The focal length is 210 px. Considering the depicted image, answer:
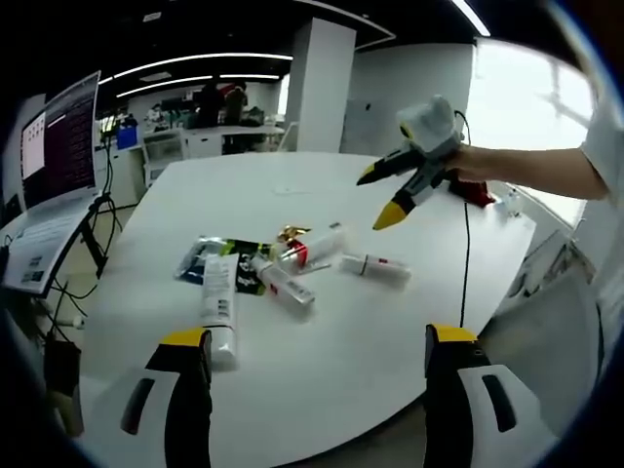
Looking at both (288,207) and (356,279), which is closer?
(356,279)

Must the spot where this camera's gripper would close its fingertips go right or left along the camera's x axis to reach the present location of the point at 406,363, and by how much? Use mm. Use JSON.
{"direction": "right", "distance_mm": 118}

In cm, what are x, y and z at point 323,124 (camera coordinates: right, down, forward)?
(10.4, -161.8, 275.2)

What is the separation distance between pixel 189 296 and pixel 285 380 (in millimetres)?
181

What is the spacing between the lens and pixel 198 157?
190.3cm

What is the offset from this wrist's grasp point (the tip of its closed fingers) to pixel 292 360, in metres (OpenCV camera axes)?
(-0.024, 0.096, 0.082)

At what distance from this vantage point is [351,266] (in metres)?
0.345

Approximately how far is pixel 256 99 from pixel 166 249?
5509mm

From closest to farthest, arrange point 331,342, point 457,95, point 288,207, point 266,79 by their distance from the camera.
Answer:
point 331,342 → point 288,207 → point 457,95 → point 266,79

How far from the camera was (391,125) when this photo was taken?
2.714m

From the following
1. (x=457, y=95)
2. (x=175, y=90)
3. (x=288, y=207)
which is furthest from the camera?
(x=175, y=90)

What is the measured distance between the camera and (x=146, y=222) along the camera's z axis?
388 millimetres

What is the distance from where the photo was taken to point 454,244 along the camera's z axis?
47.4 centimetres

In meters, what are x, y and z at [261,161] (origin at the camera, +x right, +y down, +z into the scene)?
(-0.255, -0.341, 0.907)

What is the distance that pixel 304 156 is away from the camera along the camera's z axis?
3.513ft

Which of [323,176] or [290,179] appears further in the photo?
[323,176]

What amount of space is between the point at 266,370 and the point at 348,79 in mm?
3401

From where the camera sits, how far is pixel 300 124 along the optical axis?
2615 millimetres

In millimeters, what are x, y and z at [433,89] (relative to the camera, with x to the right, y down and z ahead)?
(1575, -1944, 1928)

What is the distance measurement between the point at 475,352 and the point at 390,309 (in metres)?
0.231

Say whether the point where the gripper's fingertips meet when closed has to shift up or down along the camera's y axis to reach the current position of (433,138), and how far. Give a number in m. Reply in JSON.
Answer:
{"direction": "up", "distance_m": 0.170}

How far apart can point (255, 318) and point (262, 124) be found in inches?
127.63

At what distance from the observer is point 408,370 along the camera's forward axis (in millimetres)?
199

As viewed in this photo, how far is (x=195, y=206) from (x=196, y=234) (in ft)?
0.476

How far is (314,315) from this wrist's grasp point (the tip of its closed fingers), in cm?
15.5

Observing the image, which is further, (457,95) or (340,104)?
(340,104)

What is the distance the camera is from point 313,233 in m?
0.365
